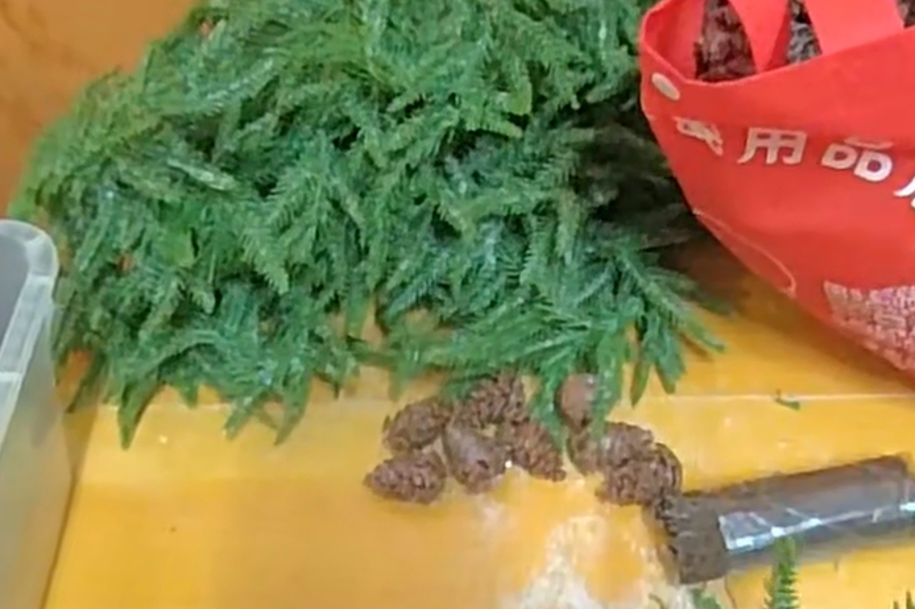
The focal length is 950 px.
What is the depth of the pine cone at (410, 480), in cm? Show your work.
Edge pixels: (364, 477), (447, 477)
Actual size ≈ 3.7 cm
Apparent size = 447 - 364 = 83 px
Distance = focal length · actual size / apparent size = 950 · 3.7 / 83 = 42.3 cm
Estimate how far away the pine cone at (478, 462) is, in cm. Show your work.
Edge pixels: (472, 427), (472, 493)
Actual size ≈ 3.0 cm
Apparent size = 493 - 427 = 66 px
Distance = focal length · actual size / apparent size = 950 · 3.0 / 66 = 43.2 cm
